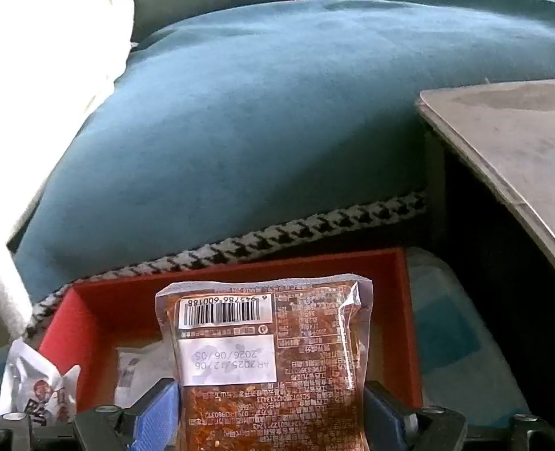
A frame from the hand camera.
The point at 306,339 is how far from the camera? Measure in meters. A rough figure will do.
around 0.14 m

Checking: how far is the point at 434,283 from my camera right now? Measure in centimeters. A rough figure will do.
around 34 cm

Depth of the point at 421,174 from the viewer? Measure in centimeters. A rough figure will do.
around 33 cm

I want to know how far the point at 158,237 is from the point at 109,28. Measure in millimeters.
around 433 mm

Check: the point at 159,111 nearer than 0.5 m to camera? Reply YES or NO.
YES

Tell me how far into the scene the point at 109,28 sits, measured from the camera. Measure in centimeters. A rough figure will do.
around 57 cm

